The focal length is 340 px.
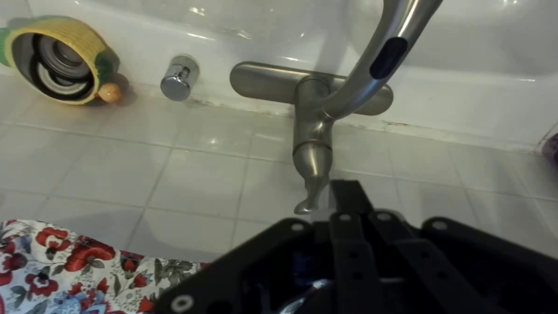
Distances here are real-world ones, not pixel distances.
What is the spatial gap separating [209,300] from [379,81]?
0.269 m

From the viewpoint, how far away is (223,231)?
40.8cm

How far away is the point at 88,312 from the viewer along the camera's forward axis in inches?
10.95

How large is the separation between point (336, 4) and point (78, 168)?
1.355 ft

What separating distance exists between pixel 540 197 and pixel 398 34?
425 millimetres

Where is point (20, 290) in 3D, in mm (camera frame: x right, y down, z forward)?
(-185, 96, 247)

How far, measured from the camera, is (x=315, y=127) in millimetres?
427

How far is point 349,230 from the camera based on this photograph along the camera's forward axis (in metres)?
0.119

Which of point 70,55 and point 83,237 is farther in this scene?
point 70,55

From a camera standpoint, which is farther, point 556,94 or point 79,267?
point 556,94

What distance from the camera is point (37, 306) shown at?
0.832 ft

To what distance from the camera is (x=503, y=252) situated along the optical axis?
0.340 feet

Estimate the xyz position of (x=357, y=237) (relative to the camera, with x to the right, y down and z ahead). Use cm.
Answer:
(2.6, 2.7, 11.4)

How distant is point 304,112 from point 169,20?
238 mm

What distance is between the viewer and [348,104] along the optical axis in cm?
35.2

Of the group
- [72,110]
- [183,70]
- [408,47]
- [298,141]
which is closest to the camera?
[408,47]

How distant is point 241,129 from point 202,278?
0.458m

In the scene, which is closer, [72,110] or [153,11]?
[153,11]

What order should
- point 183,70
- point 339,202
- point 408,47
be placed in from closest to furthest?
point 339,202 < point 408,47 < point 183,70

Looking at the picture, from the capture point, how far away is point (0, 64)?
0.553 meters

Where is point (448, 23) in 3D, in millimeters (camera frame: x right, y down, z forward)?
(303, -238, 607)

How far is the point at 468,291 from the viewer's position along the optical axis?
0.079 metres

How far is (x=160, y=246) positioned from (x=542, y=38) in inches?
24.99
